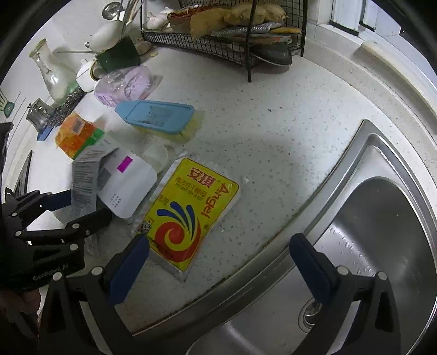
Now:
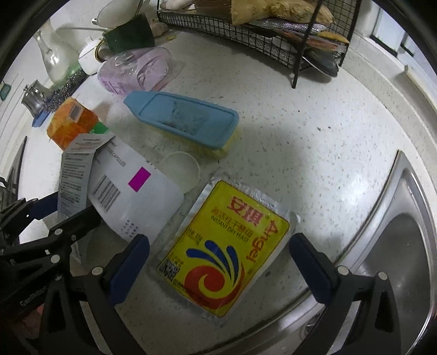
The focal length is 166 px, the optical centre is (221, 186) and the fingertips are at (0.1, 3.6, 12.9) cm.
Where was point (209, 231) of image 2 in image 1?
[173, 195]
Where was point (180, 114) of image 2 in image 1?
[154, 113]
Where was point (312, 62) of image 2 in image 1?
[262, 57]
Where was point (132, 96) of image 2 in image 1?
[120, 105]
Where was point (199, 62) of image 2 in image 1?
[174, 73]
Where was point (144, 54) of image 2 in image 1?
[129, 72]
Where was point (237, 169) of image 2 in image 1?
[196, 148]
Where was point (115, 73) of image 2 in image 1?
[109, 89]
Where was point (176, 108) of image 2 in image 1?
[151, 110]
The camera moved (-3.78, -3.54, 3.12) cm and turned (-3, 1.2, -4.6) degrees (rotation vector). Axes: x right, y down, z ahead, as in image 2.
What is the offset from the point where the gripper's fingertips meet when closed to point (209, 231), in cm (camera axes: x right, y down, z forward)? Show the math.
Match in image 1: (173, 195)
Lens distortion: small
Corrected for the turn = (173, 195) rotated by (3, -1.2, 4.6) degrees = (169, 182)
Shift in y = 182 - 231 = -49 px
Pixels from centre = 182 - 186 = -4 px
Depth = (focal length × move down - pixels from centre × move ahead) / shift = (166 × (-3.54) - (-4) × 3.12) / (-49) = (-587.64 - (-12.48)) / (-49) = -575.16 / (-49) = 11.7 cm
Right of the camera = (x - centre x) × depth / focal length = (209 - 221) × 11.7 / 166 = -0.8 cm
Down from the camera = (y - centre y) × depth / focal length = (231 - 186) × 11.7 / 166 = 3.2 cm
From the fingertips = (right, down, depth) - fingertips = (-0.8, 3.2, 11.7) - (0.1, 3.6, 12.9) = (-0.9, -0.4, -1.2) cm
Would closing now pinch that exact spot? yes
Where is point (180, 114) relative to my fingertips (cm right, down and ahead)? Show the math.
Match in image 1: (154, 113)
Lens distortion: too large to triangulate
Depth by eye ≈ 12.6 cm
Right of the camera ≈ -3.4 cm
Down from the camera ≈ -6.1 cm
From the fingertips = (right, down, depth) - fingertips = (-3.4, -6.1, 12.6) - (0.1, 3.6, 12.9) = (-3.5, -9.7, -0.3) cm
Would closing now pinch that exact spot? no
